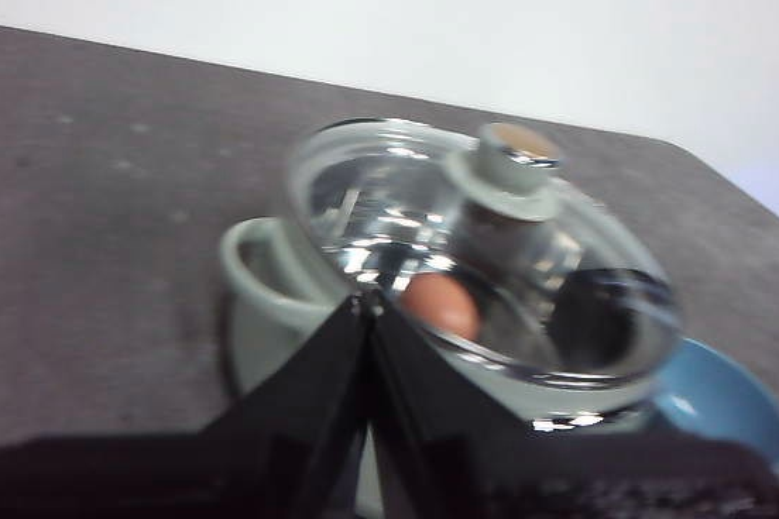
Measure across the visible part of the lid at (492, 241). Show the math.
Actual size ~ 23.2 cm
Edges: (331, 126), (661, 362)
Size in pixels = sqrt((661 - 331)**2 + (362 - 126)**2) = 406 px
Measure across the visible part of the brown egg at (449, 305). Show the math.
Actual size ~ 4.7 cm
Edges: (409, 285), (479, 320)
Size in pixels = sqrt((479 - 409)**2 + (320 - 285)**2) = 78 px
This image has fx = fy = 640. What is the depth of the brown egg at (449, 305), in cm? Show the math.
Distance from the camera = focal length * actual size / size in pixels = 640 * 4.7 / 78 = 38.6 cm
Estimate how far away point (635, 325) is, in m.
0.37
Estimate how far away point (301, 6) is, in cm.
82.6
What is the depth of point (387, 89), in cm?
93.7
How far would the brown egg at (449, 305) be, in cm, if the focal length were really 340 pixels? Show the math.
Distance from the camera = focal length * actual size / size in pixels = 340 * 4.7 / 78 = 20.5 cm
